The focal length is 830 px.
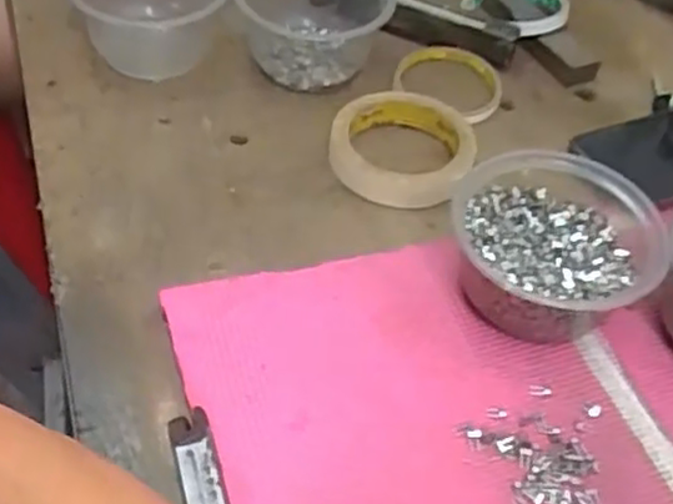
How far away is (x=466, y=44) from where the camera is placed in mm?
665

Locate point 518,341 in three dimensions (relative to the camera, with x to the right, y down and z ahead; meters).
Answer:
(0.102, 0.051, 0.472)

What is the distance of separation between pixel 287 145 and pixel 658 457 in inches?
12.13

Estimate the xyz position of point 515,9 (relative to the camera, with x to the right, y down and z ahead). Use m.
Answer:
(0.149, -0.204, 0.722)

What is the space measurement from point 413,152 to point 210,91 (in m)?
0.153

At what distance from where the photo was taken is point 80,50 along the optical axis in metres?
0.613

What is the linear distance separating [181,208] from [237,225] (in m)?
0.038

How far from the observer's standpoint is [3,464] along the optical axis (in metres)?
0.276

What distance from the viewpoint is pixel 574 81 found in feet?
2.210

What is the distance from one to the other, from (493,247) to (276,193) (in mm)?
162

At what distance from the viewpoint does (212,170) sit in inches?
22.07

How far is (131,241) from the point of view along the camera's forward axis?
1.688 ft

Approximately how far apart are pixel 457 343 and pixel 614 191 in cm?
13.6

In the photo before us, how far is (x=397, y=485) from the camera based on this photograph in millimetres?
408

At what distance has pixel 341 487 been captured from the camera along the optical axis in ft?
1.325

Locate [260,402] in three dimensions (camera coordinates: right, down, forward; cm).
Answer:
(-4.1, 7.9, 43.0)

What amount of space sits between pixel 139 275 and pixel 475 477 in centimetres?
23.0

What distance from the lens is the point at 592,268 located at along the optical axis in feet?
1.576
